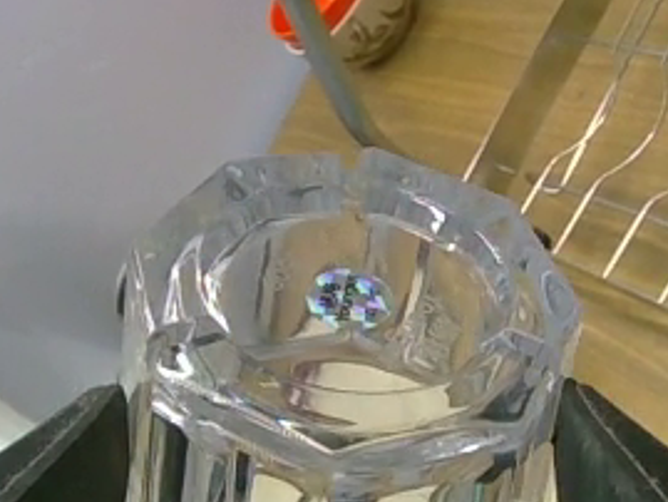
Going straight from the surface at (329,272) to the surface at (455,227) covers 2 cm.
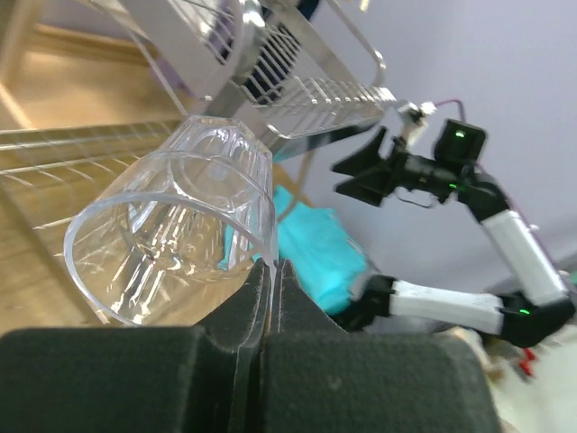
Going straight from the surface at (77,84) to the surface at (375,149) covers 55 cm.
